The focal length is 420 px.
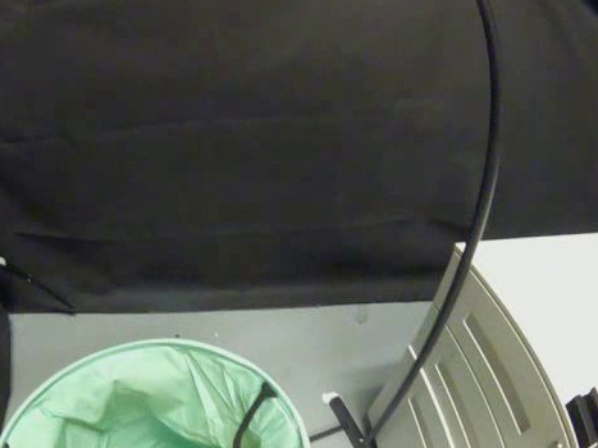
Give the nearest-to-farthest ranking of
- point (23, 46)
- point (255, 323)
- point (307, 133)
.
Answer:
point (23, 46), point (307, 133), point (255, 323)

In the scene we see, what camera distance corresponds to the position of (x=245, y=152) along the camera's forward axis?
89.8cm

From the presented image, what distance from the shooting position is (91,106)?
2.464ft

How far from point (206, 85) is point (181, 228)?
397 mm

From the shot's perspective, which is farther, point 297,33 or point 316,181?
point 316,181

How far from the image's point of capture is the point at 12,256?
0.87m

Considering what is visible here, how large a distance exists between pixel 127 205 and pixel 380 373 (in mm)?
812

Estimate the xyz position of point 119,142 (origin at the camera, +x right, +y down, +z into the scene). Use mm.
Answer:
(-364, -209, 809)

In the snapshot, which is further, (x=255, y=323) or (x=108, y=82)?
(x=255, y=323)

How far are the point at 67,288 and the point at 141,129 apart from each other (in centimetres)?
55.5

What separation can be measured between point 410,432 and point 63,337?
996 millimetres

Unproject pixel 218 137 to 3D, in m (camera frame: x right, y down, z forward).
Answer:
(-0.159, -0.211, 0.864)

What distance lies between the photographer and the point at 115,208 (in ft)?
2.91

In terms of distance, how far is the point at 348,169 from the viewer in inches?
38.57

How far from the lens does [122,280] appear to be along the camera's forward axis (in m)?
1.00

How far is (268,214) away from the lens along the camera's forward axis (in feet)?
3.27

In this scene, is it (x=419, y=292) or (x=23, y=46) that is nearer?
(x=23, y=46)

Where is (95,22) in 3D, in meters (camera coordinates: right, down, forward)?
(-0.331, -0.481, 0.666)

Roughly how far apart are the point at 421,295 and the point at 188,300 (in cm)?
72.9

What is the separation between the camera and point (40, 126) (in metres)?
0.73

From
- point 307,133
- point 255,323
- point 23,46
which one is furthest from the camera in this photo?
point 255,323

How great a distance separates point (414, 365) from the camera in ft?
2.38

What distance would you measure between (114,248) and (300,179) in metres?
0.50
